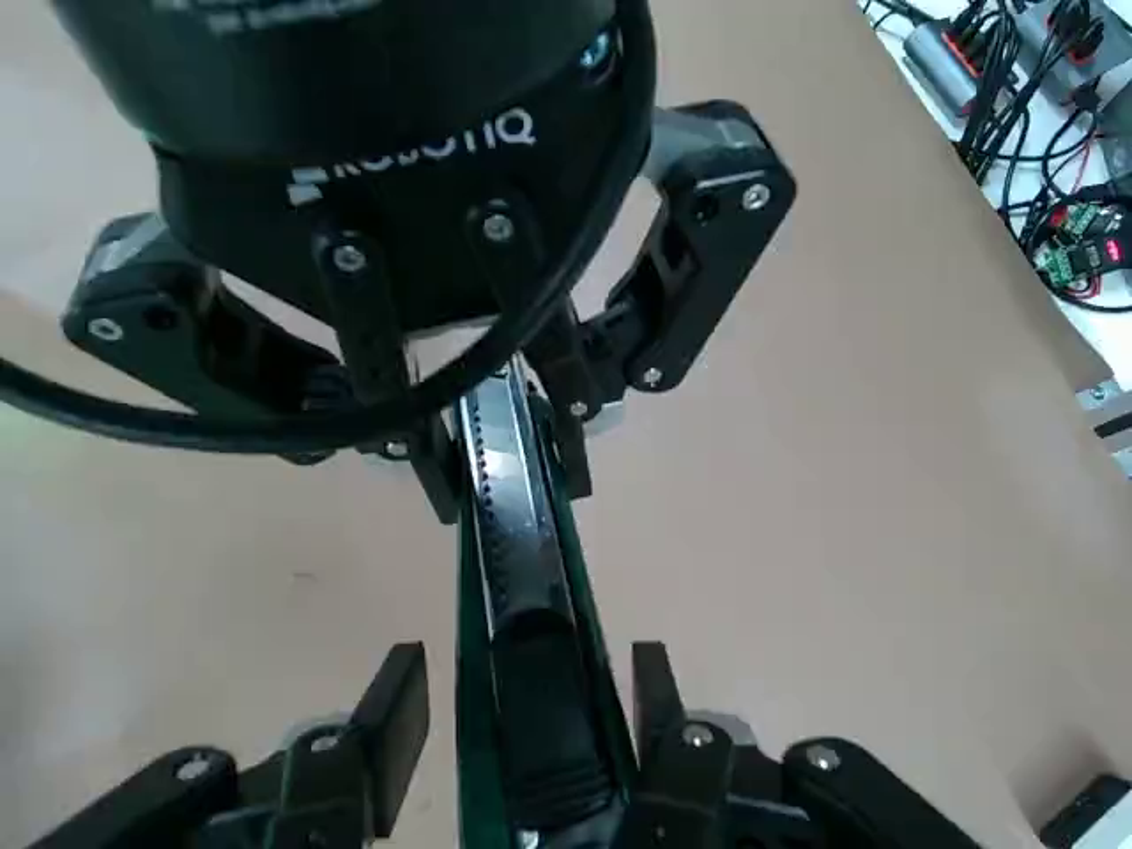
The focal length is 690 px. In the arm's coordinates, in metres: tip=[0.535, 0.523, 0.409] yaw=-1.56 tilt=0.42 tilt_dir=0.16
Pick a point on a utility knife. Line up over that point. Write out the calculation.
Utility knife: pixel (526, 593)
Spot straight below the gripper: (530, 667)
Gap right in the picture: about 0.002 m
Gap up in the picture: about 0.015 m
Picture right, in the arm's axes = (cos(yaw), sin(yaw)) = (cos(-1.56), sin(-1.56)) = (0.011, -1.000)
Picture up, in the arm's axes = (-sin(yaw), cos(yaw)) = (1.000, 0.011)
Move = gap right * picture right + gap up * picture up = 0.002 * (0.011, -1.000) + 0.015 * (1.000, 0.011) = (0.015, -0.002) m
Goal = tip + move = (0.535, 0.523) + (0.015, -0.002) = (0.550, 0.521) m
Length of the move = sqrt(0.015^2 + (-0.002)^2) = 0.015 m
Lined up before moving (within 0.02 m)? 0.015 < 0.02, so yes
